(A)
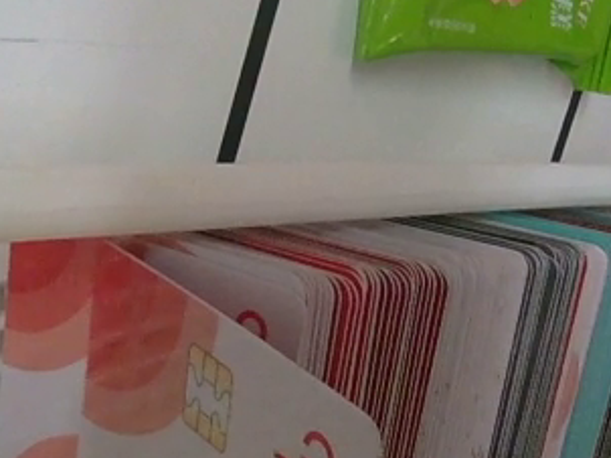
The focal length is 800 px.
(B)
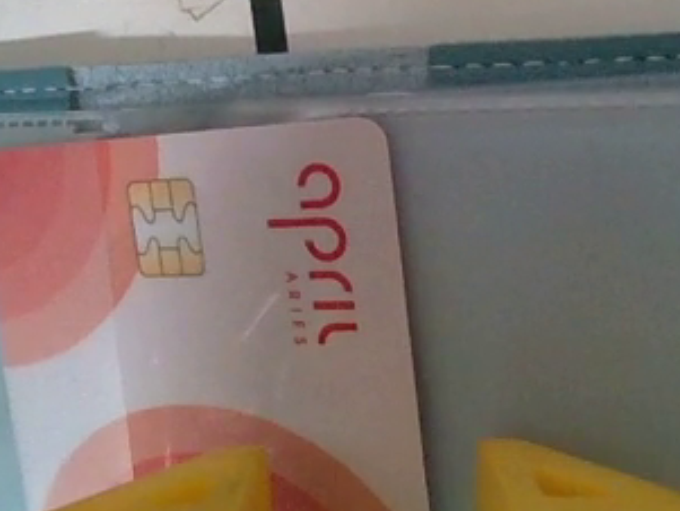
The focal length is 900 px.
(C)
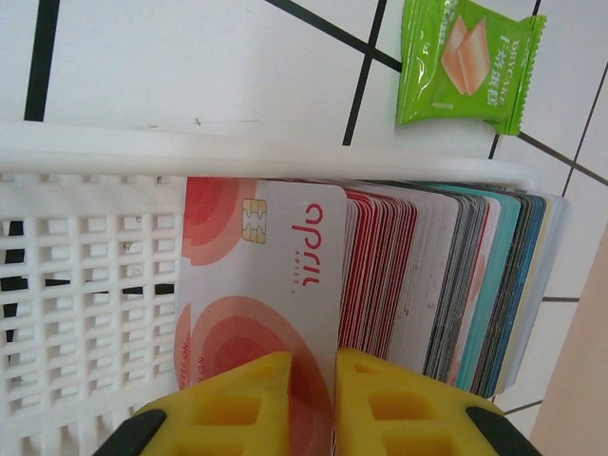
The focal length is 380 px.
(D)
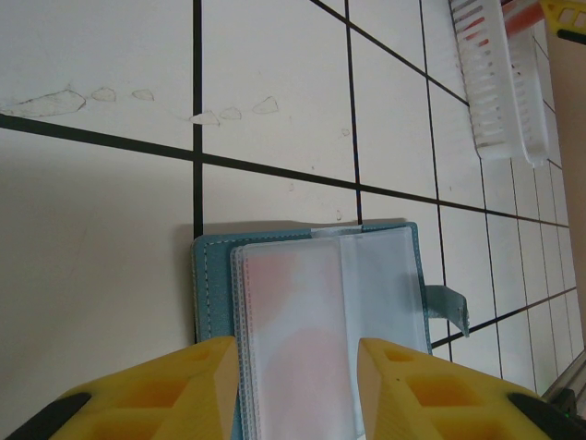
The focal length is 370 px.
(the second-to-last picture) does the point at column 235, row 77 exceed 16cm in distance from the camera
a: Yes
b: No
b

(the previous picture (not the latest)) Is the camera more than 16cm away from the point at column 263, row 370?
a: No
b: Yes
a

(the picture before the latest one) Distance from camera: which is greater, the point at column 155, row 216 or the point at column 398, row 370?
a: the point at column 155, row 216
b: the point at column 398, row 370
a

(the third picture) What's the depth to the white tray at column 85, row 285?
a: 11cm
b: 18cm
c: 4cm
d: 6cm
a

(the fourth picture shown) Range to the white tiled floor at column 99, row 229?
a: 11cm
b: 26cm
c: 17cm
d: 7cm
a

